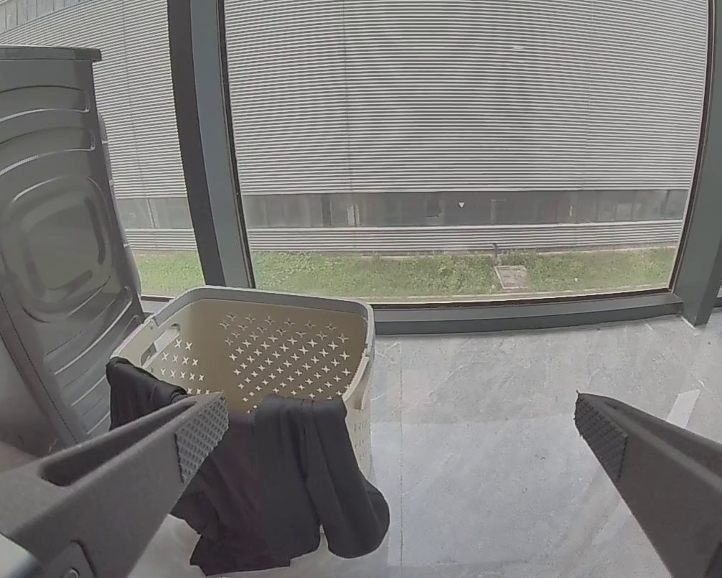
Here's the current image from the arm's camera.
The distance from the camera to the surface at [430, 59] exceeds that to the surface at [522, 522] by 19.9 cm.
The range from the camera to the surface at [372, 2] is 74.4 cm.
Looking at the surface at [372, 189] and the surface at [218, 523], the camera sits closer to the surface at [218, 523].
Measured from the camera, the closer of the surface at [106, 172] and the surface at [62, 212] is the surface at [62, 212].
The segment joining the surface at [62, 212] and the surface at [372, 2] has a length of 85.0 cm.
